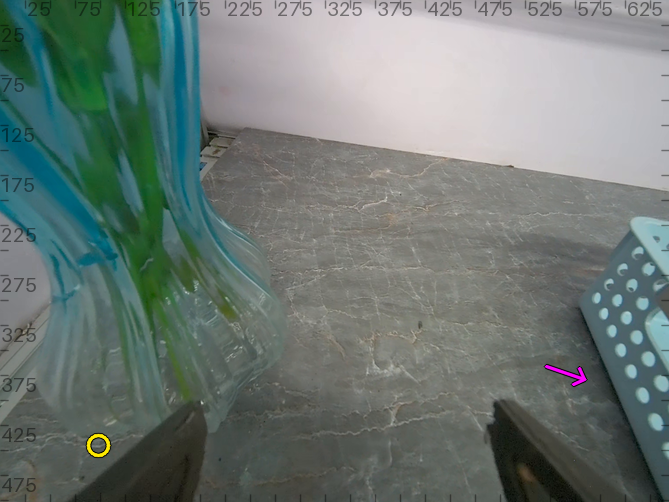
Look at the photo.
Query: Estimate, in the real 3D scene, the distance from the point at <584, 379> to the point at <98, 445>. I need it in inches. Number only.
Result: 12.3
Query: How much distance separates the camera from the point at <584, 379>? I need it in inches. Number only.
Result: 8.2
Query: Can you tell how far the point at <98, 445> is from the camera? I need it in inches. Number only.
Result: 6.5
